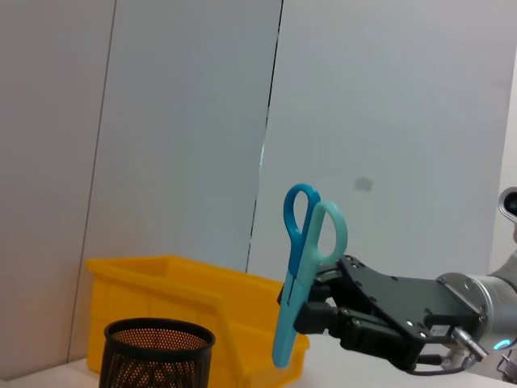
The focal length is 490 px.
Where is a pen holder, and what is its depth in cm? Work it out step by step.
Position in the image: (149, 352)
Edge pixels: (103, 352), (210, 352)
Size in pixels = 210 - 103 = 107 px
Actual size ≈ 7.6 cm
Distance = focal length * actual size / size in pixels = 490 * 7.6 / 107 = 34.8 cm
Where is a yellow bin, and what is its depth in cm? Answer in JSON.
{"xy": [237, 357], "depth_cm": 43.3}
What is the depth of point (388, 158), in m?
0.843
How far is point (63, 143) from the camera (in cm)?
53.7
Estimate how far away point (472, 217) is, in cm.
78.1
